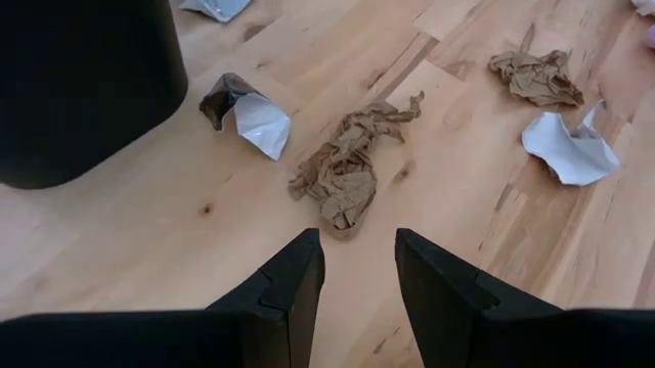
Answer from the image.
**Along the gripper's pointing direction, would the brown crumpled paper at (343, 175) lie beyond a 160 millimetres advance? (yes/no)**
no

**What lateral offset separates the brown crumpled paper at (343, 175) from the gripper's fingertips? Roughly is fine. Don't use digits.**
two millimetres to the left

